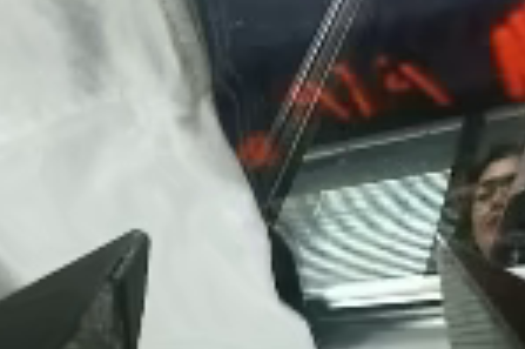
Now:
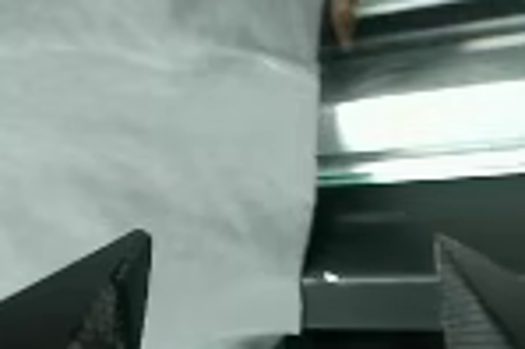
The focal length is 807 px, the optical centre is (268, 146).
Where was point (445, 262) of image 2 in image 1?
on the gripper
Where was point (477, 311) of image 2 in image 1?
on the gripper
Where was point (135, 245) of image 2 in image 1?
on the gripper
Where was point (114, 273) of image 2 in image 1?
on the gripper
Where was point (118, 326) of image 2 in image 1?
on the gripper
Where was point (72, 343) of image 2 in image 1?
on the gripper
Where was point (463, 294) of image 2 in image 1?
on the gripper
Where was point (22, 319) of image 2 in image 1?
on the gripper
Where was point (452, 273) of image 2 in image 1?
on the gripper
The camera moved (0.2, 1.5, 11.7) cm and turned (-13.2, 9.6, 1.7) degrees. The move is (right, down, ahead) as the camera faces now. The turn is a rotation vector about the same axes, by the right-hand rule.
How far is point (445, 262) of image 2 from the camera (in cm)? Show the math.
Same point in image 1: it moves with the camera, so can't triangulate
Estimated depth ≈ 15.7 cm
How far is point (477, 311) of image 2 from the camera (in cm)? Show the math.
Same point in image 1: it moves with the camera, so can't triangulate
Estimated depth ≈ 13.9 cm
